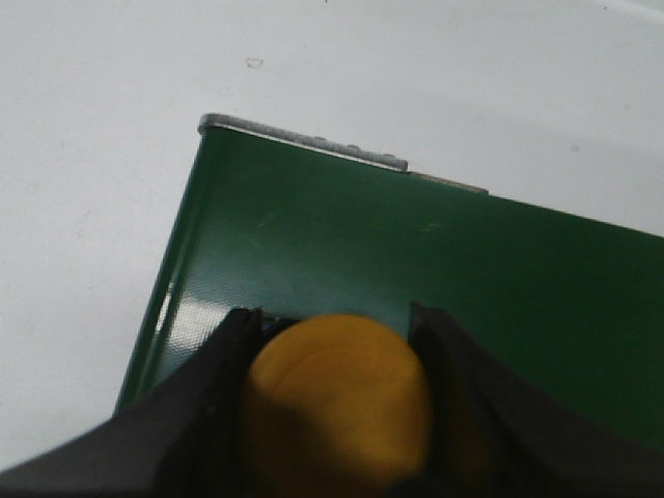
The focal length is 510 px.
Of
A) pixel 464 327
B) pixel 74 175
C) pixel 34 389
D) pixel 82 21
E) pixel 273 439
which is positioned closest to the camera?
pixel 273 439

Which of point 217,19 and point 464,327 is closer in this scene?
point 464,327

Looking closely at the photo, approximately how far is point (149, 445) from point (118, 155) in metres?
0.216

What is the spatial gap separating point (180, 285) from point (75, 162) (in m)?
0.119

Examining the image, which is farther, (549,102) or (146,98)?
(549,102)

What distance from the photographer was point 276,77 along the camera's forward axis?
27.5 cm

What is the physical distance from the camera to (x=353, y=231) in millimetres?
185

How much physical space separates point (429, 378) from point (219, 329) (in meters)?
0.046

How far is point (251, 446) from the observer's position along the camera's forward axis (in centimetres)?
9.9

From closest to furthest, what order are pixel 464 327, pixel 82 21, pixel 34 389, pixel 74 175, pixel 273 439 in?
1. pixel 273 439
2. pixel 464 327
3. pixel 34 389
4. pixel 74 175
5. pixel 82 21

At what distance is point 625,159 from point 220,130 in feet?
0.739

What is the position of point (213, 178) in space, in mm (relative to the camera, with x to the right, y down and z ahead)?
(-43, -17, 185)

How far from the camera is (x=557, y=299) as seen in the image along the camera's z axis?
187 mm

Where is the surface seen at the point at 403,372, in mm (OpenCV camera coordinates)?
(14, 30, 104)

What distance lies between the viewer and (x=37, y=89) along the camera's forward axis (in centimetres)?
25.9

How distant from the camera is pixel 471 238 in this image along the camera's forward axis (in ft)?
0.620

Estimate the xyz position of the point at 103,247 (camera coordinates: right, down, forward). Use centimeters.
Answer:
(-11.0, 1.0, 24.4)

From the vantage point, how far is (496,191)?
27.4cm

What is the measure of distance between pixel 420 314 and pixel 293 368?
1.37 inches

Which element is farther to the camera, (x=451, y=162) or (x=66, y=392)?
(x=451, y=162)

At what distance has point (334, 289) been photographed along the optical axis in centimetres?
17.9

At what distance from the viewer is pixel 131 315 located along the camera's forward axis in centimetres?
23.8

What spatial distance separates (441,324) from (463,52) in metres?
0.222
